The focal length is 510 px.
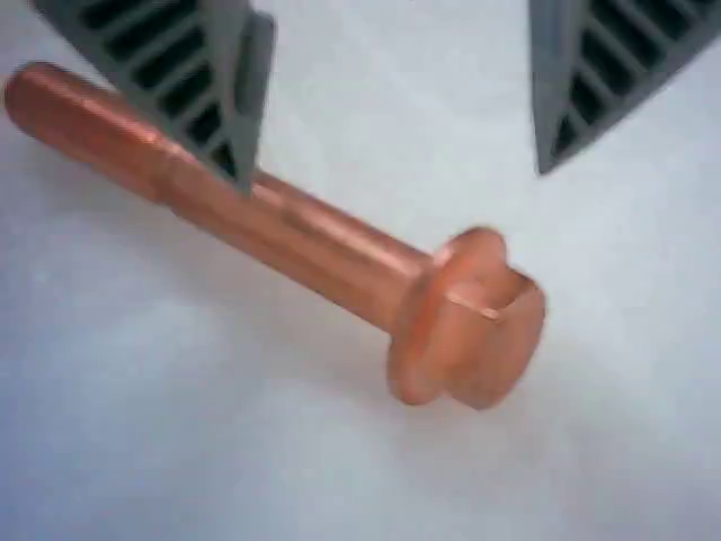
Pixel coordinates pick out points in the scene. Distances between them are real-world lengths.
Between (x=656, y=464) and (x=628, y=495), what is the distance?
1.7 centimetres

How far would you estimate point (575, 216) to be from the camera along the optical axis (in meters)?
0.141

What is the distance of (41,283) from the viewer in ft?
0.577

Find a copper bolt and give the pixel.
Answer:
(338, 259)

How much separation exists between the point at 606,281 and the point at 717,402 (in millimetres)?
57

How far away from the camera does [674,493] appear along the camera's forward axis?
0.178 meters

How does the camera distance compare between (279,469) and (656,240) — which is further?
(279,469)

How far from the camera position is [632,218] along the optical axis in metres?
0.138

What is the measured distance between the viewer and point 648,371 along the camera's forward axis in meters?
0.156

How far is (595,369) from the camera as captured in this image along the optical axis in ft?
0.520

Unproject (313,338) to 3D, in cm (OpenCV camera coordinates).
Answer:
(-1.1, 2.5, 17.0)

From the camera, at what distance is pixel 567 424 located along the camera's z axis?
172mm

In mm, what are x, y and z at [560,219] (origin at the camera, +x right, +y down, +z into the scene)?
(58, -12, 142)

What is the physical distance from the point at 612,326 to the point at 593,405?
31 mm

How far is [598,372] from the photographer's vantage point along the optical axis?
159mm

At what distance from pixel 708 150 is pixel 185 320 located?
0.162 meters
